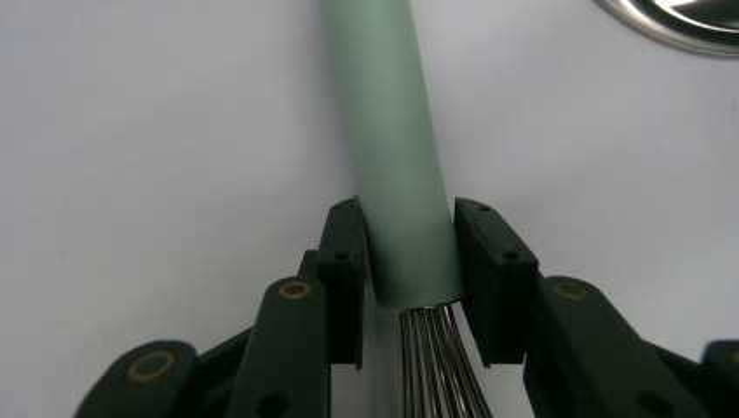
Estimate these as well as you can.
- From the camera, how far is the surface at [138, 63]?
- The depth is 116 millimetres.
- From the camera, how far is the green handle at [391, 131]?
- The depth is 79 millimetres.
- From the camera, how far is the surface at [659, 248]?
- The depth is 126 millimetres.
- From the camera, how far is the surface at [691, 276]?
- The depth is 126 millimetres.
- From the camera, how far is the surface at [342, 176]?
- The depth is 118 millimetres.
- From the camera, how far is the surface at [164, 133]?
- The depth is 114 millimetres.
